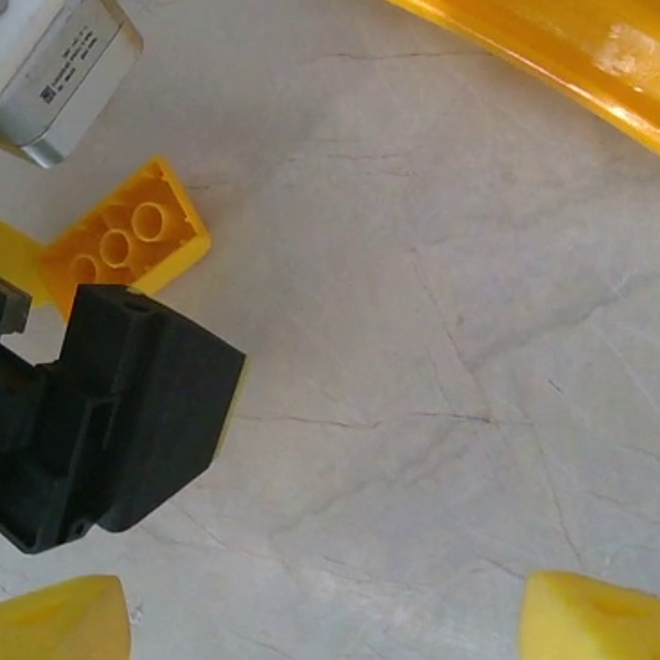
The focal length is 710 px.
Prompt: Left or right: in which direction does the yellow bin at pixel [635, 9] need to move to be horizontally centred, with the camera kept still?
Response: left

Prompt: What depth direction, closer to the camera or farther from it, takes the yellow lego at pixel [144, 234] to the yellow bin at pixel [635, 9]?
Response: closer

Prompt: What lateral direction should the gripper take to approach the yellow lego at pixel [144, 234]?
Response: left

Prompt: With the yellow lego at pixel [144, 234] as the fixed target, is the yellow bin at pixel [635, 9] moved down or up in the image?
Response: down

